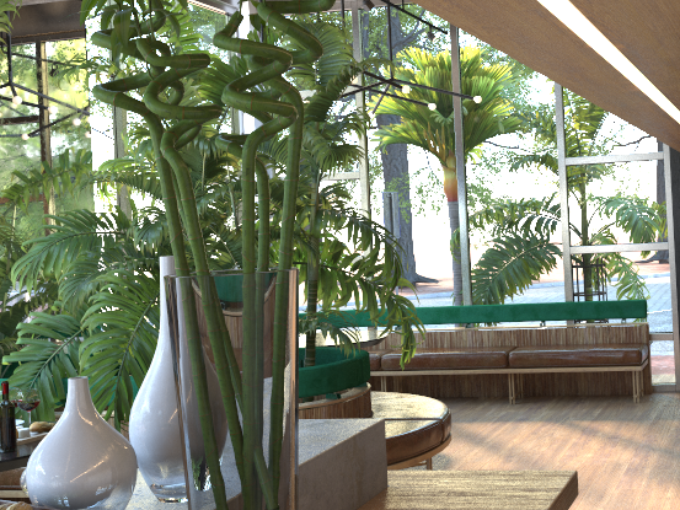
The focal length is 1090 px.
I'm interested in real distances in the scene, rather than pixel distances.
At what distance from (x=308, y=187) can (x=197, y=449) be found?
16.6ft

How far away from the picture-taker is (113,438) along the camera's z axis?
1700 mm

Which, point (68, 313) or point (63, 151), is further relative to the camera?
point (63, 151)

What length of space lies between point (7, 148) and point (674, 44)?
536cm

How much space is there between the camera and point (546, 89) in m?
9.85

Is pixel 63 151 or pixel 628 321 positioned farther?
pixel 628 321

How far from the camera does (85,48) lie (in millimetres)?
7843

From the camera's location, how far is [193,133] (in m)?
1.91

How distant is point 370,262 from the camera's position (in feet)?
22.3

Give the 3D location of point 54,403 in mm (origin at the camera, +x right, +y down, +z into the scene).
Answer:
(-1578, 832, 6534)

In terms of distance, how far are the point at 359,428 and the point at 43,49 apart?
5.69m

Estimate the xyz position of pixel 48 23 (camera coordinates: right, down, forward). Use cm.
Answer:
(-188, -152, 748)

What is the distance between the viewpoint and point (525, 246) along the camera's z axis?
1000 cm

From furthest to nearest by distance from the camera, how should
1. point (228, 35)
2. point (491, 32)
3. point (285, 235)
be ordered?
1. point (491, 32)
2. point (285, 235)
3. point (228, 35)

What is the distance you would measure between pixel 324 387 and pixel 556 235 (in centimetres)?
419

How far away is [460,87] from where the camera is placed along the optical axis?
10.1m

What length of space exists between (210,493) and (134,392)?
4924 millimetres

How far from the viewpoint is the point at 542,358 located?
30.5ft

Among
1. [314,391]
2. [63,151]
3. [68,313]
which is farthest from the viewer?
[63,151]

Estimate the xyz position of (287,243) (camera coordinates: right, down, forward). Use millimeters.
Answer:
(-80, -18, 1728)

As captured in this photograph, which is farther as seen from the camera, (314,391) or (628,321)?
(628,321)

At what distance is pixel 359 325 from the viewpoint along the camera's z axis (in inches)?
411

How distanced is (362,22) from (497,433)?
171 inches
